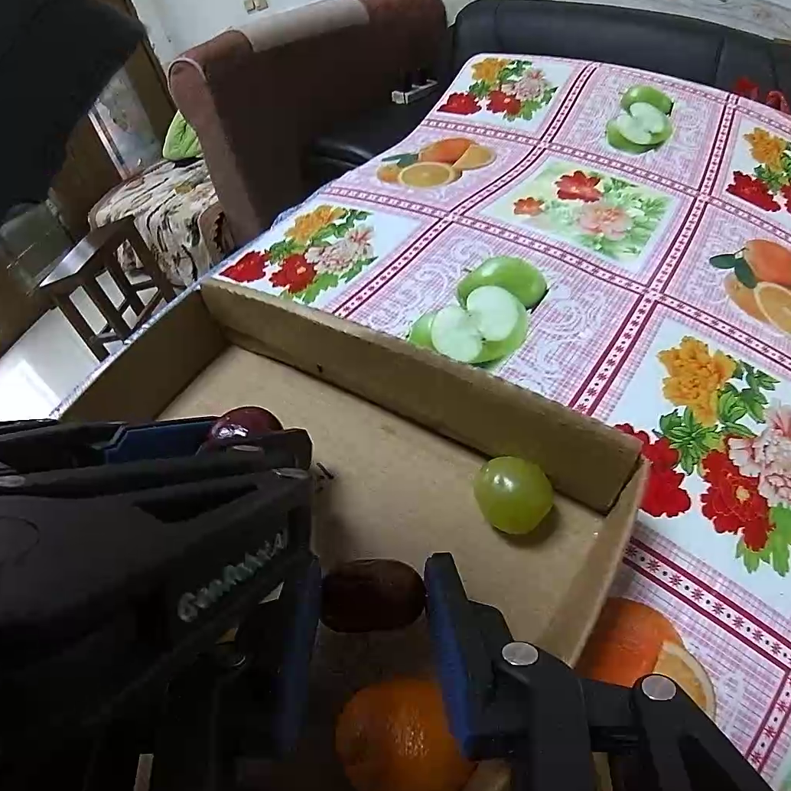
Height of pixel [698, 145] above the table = 23 mm.
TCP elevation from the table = 23 mm.
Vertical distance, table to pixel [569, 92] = 35 mm.
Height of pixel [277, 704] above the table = 74 mm.
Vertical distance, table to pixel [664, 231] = 0 mm.
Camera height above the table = 148 mm.
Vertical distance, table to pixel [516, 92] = 31 mm.
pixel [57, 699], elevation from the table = 113 mm.
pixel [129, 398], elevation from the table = 24 mm.
